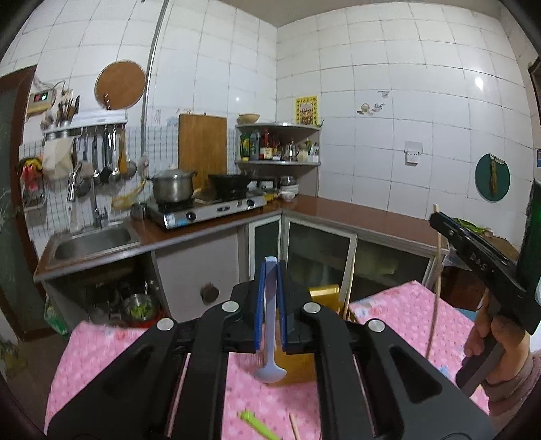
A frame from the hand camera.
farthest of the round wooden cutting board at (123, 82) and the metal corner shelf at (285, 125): the metal corner shelf
